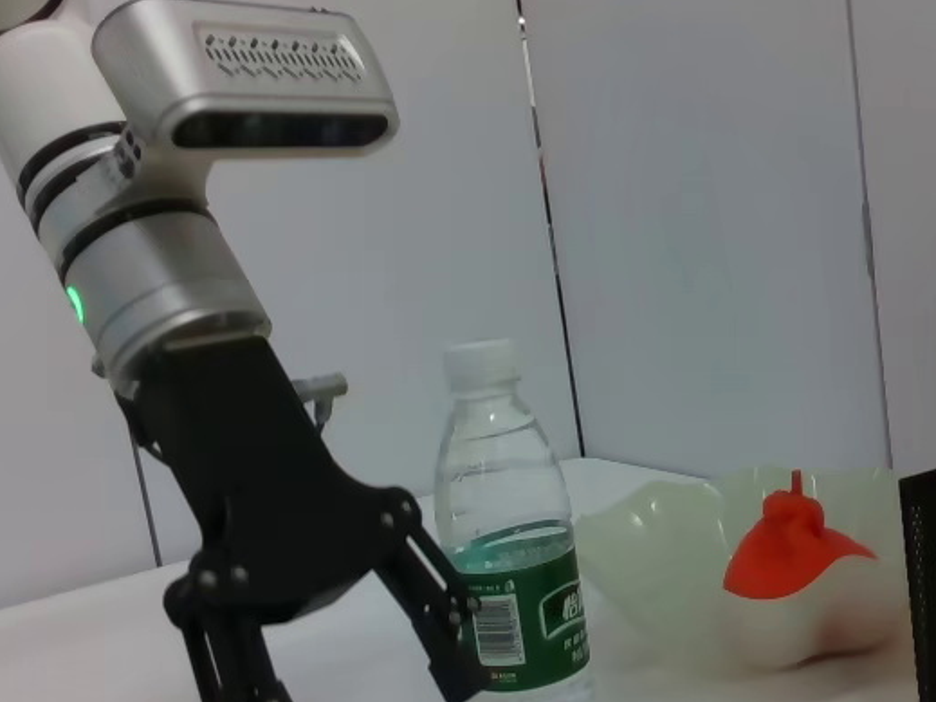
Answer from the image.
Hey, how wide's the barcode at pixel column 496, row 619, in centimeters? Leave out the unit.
1.9

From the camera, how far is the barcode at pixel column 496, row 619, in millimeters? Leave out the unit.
464

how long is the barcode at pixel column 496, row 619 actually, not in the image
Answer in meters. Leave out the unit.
0.029

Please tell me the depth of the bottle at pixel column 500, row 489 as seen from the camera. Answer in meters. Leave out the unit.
0.463

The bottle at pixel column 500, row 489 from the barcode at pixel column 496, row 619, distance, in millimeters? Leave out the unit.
55

